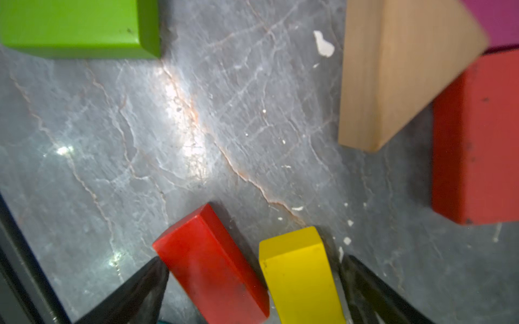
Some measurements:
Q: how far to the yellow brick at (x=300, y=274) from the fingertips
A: Around 2.4 cm to the yellow brick at (x=300, y=274).
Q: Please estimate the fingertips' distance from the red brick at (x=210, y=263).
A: It measures 2.4 cm.
